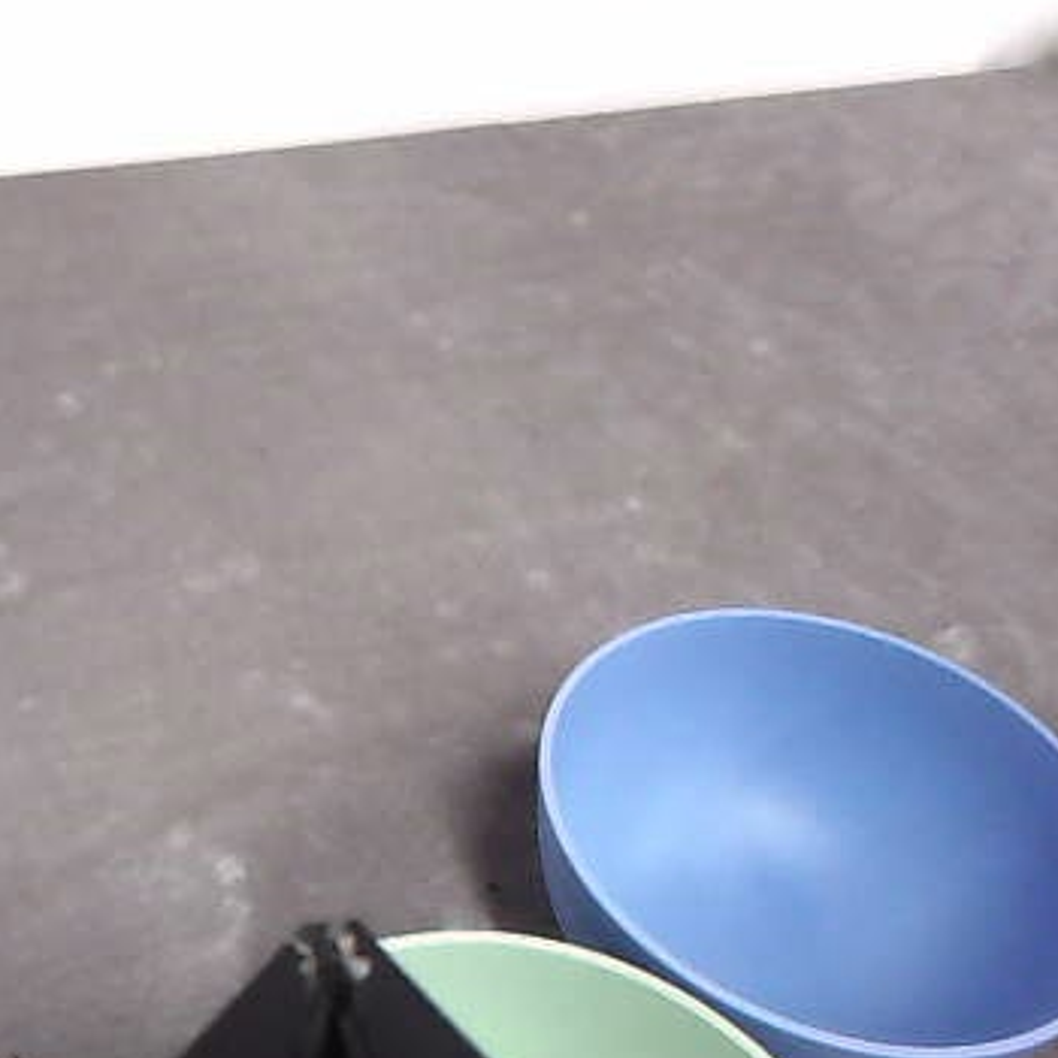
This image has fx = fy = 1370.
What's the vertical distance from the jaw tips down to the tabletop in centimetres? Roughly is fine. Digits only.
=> 22
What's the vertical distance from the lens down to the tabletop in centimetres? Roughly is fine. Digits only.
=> 34
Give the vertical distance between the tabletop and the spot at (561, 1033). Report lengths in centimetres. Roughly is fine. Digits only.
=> 6
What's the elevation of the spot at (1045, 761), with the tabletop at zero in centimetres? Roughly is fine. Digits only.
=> 7
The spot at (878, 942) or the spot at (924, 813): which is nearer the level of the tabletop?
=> spot at (878, 942)
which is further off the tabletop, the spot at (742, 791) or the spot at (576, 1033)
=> spot at (576, 1033)
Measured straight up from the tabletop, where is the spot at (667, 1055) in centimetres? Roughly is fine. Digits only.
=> 6
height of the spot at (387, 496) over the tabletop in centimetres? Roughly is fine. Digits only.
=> 0
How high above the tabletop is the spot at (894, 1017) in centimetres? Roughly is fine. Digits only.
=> 2
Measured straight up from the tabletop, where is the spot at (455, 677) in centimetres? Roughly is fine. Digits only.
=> 0
